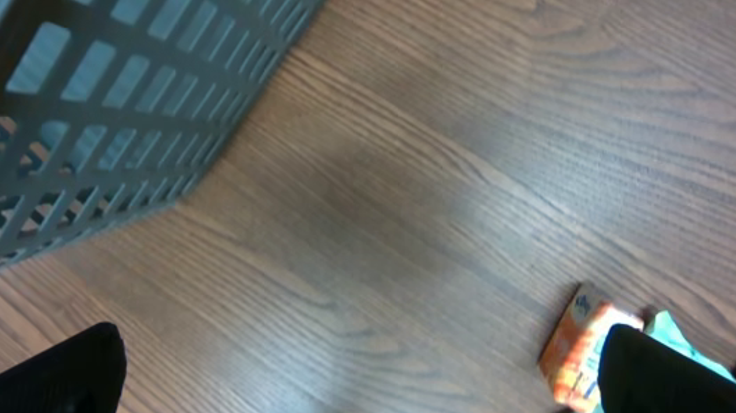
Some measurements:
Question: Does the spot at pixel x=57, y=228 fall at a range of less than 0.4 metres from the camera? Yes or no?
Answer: yes

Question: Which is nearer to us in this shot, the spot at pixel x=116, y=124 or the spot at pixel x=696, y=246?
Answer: the spot at pixel x=116, y=124

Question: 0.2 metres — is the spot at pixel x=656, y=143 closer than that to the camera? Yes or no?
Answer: no

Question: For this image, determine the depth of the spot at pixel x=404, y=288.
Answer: 0.368 metres

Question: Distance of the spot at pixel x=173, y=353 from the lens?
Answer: 0.402 metres

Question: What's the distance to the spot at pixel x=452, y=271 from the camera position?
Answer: 0.361 metres

